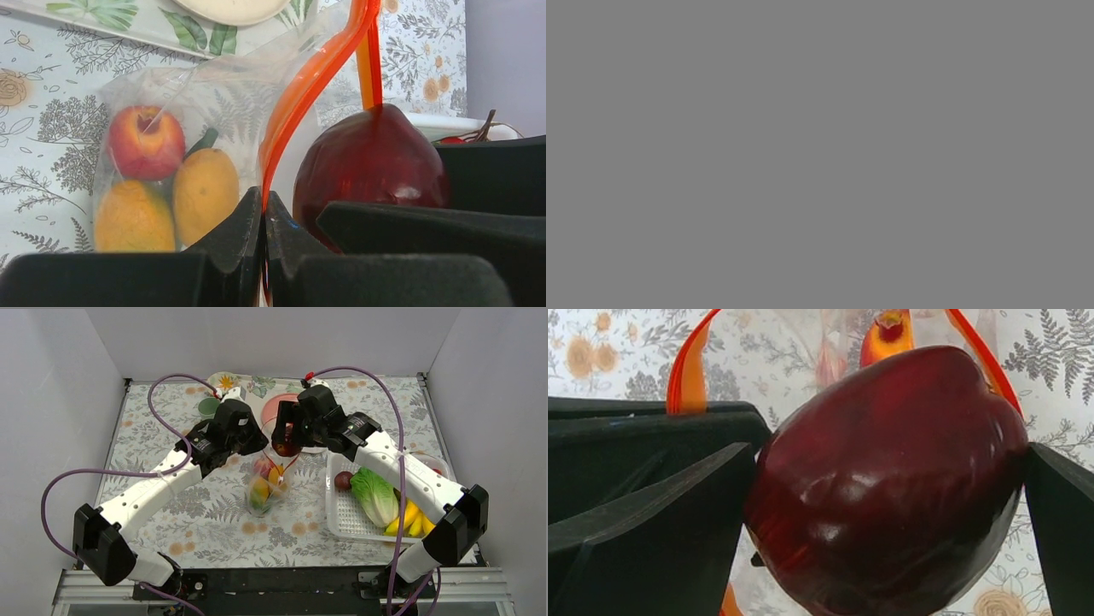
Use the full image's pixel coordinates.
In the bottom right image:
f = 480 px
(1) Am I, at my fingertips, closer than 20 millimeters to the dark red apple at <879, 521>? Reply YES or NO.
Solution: NO
